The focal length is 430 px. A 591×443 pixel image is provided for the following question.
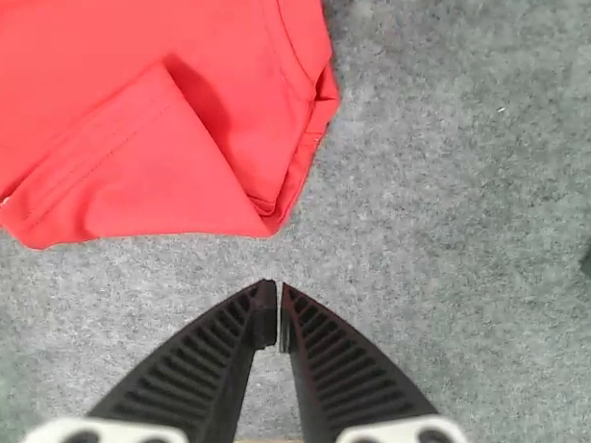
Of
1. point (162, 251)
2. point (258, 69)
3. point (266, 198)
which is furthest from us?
point (162, 251)

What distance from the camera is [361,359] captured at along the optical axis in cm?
9.7

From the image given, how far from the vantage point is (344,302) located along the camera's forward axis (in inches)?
9.74

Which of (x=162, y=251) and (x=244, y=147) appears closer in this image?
(x=244, y=147)

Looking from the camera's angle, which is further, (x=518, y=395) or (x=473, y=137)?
(x=518, y=395)

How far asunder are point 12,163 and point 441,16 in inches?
8.50

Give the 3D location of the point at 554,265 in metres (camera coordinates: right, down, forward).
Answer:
(0.142, 0.024, 0.235)

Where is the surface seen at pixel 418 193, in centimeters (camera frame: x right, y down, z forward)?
(6.5, -1.5, 22.6)

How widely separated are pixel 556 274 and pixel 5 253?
1.010ft

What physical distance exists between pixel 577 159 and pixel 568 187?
1.5 centimetres

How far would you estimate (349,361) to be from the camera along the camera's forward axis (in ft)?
0.32

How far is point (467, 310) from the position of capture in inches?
9.68

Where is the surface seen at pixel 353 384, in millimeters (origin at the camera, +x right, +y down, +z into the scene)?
(12, 34, 89)

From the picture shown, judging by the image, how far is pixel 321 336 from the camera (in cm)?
11.0

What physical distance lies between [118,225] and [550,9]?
0.23 m

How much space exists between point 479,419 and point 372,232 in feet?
0.45

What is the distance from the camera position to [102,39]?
19.5 cm

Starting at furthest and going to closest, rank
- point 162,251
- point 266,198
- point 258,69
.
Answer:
point 162,251
point 266,198
point 258,69

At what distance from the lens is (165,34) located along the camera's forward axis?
19.2 centimetres

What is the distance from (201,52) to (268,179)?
0.06 metres

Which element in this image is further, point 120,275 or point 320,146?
point 120,275

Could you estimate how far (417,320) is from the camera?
0.25m

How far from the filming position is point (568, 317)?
0.801 feet
